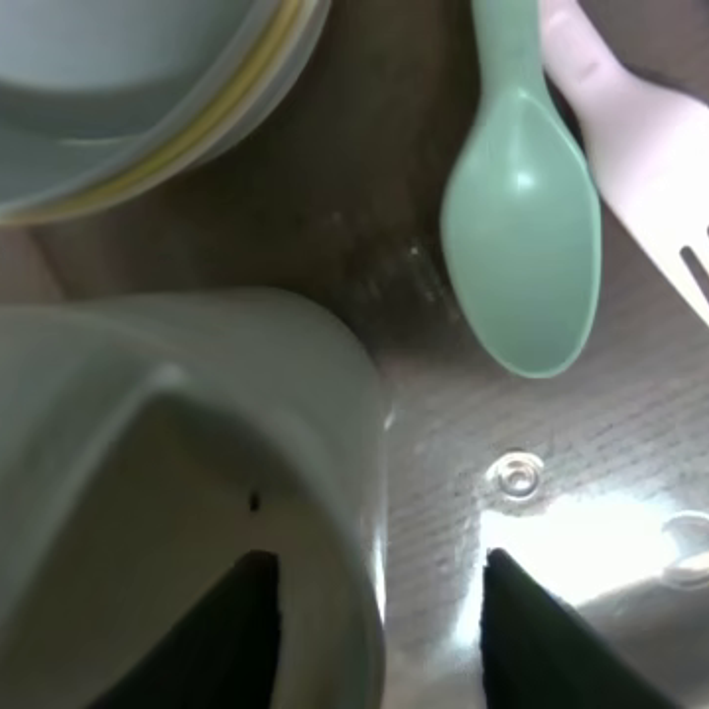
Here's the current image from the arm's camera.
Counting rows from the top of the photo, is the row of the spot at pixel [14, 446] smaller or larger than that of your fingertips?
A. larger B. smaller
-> B
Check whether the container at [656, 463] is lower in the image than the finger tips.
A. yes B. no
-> B
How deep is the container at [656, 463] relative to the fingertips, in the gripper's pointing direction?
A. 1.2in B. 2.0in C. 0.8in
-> B
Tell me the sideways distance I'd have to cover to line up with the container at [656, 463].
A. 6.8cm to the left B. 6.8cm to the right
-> B
